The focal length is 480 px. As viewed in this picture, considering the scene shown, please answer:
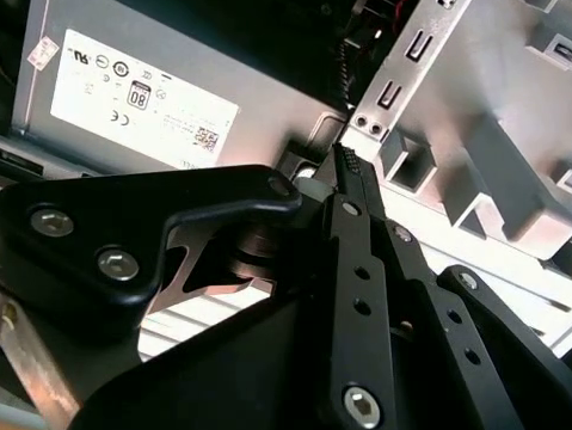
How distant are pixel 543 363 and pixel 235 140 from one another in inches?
6.27

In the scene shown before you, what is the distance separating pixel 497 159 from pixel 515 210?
6.5 cm

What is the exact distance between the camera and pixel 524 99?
13.57 inches

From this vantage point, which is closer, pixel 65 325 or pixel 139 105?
pixel 65 325

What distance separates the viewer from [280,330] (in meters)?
0.084

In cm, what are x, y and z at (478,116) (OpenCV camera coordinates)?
(14.9, -7.6, 35.6)

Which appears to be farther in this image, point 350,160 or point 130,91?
point 130,91

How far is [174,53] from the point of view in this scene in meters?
0.200

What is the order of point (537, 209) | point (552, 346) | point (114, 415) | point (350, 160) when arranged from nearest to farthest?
1. point (114, 415)
2. point (350, 160)
3. point (537, 209)
4. point (552, 346)

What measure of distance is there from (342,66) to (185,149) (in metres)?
0.107

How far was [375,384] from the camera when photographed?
0.228ft

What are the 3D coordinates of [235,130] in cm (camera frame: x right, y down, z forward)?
(-2.3, -3.8, 21.7)

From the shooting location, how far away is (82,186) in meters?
0.090

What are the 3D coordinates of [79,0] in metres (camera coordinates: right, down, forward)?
(-0.083, -0.086, 0.192)

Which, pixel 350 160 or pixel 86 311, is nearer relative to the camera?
pixel 86 311

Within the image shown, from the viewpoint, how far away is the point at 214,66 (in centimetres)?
20.2

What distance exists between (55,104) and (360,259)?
0.583ft

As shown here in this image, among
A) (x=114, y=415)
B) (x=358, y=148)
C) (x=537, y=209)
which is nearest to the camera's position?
(x=114, y=415)

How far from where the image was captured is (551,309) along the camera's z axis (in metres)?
0.465

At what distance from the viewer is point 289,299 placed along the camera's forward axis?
94 millimetres

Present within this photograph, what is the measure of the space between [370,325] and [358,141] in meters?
0.130

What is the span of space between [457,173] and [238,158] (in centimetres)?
23.0

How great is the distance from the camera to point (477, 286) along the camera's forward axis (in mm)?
118
